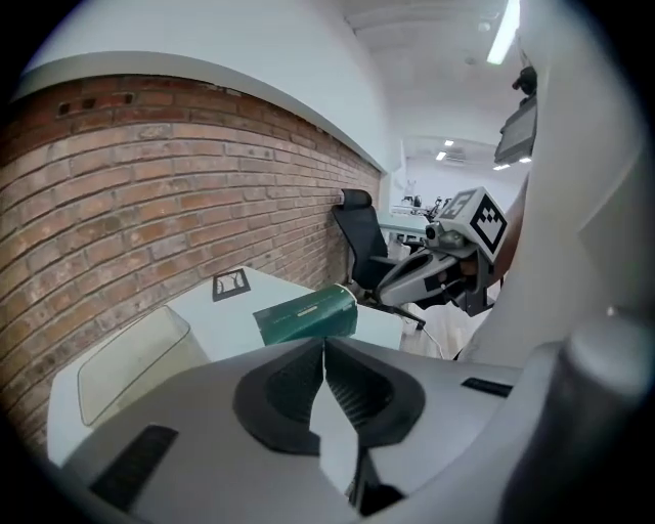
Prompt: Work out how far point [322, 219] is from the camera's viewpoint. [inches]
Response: It's about 43.0 in away.

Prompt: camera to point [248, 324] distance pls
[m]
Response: It's 0.306 m away.

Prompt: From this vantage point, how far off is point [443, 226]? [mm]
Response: It's roughly 171 mm from the lens.

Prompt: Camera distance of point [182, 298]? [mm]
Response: Its depth is about 374 mm.

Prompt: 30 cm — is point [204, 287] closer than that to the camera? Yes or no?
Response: no

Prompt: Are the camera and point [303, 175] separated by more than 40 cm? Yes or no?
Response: yes

